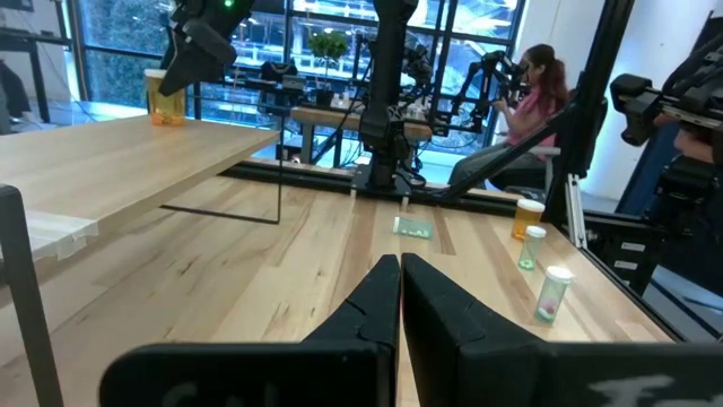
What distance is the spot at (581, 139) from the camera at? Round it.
I'd estimate 0.70 m.
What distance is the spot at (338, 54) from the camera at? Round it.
I'd estimate 2.09 m.
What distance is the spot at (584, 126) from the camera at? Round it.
I'd estimate 0.69 m.
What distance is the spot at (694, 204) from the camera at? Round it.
I'd estimate 0.72 m.
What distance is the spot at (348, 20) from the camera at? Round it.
I'd estimate 4.02 m.
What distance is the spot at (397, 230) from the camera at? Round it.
I'd estimate 0.61 m.
